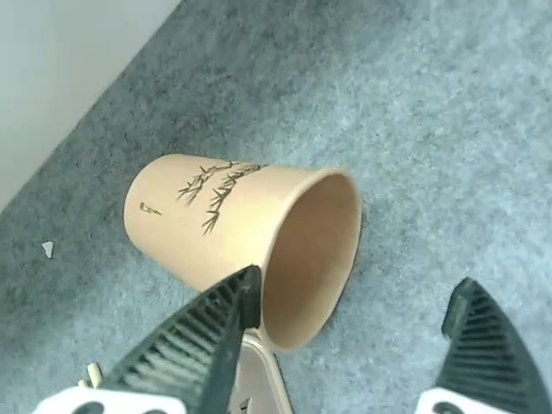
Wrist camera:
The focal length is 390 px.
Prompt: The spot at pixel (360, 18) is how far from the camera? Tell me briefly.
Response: Roughly 193 mm from the viewpoint.

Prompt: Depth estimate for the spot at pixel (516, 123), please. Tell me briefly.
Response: Around 161 mm.

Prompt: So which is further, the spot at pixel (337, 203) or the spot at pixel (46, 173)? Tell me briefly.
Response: The farther one is the spot at pixel (46, 173).

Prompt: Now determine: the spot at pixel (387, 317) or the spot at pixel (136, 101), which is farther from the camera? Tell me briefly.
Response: The spot at pixel (136, 101), by depth.

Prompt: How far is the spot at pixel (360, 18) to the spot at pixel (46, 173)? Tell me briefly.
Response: Around 238 mm.

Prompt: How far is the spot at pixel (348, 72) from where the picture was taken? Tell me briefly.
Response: About 194 mm from the camera.

